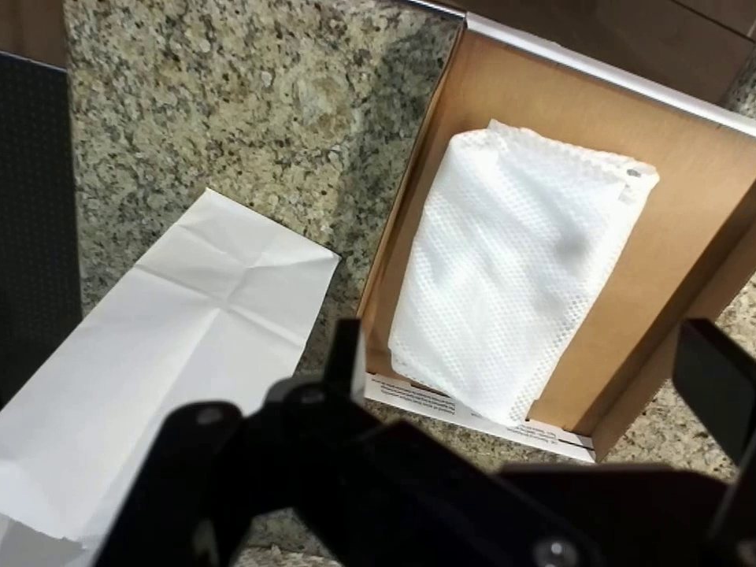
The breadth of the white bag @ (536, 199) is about 0.179 metres.
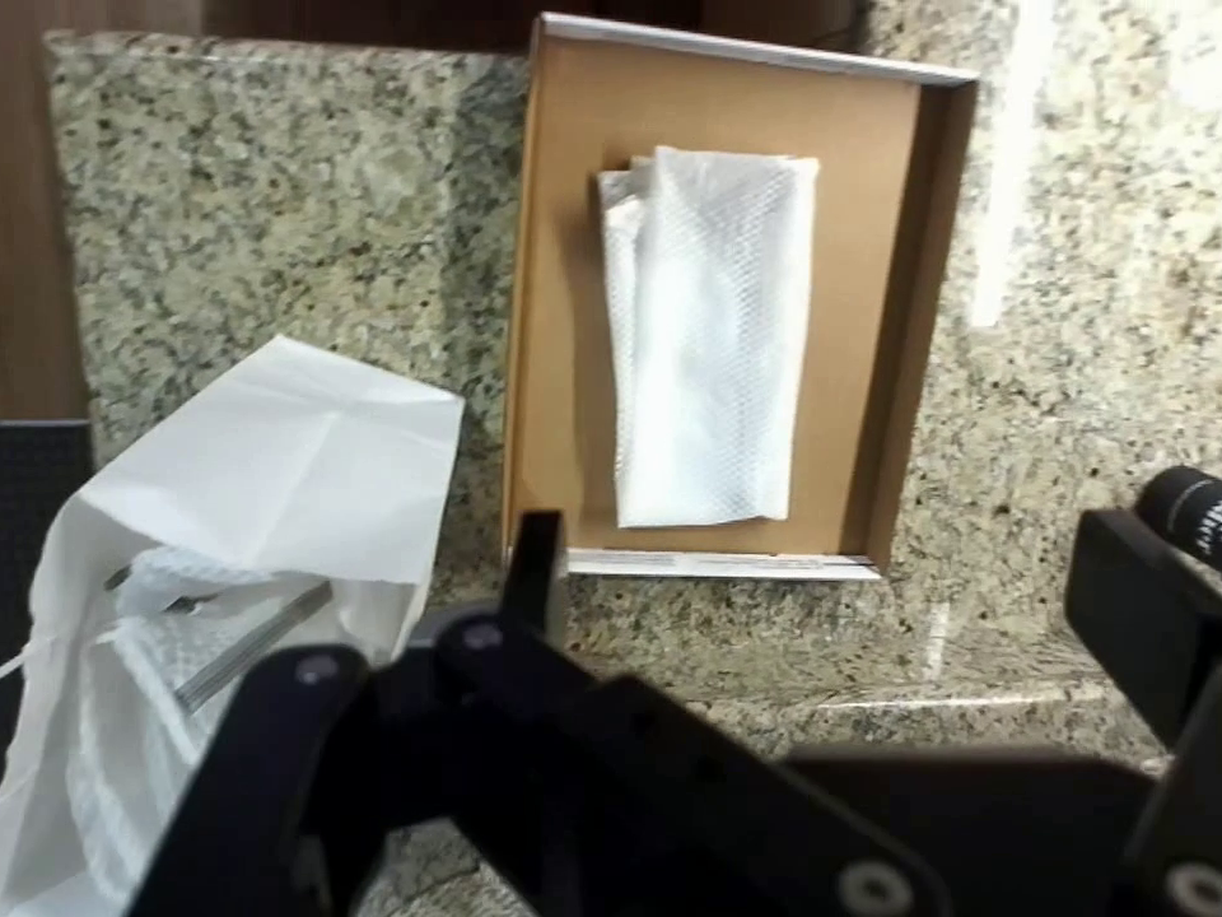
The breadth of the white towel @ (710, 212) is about 0.148 metres.
